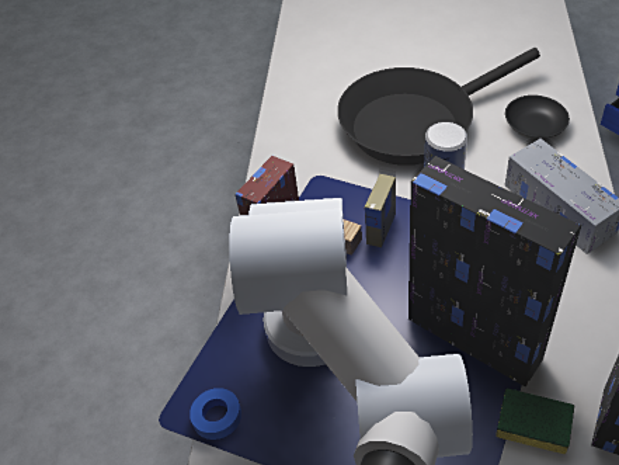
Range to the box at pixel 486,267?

About 0.840m

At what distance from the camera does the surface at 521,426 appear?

About 0.891m

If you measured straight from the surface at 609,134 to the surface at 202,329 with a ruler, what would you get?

About 1.420m

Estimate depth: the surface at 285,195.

About 1.048m

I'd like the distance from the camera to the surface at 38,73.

About 2.726m

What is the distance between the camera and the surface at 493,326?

About 0.910m

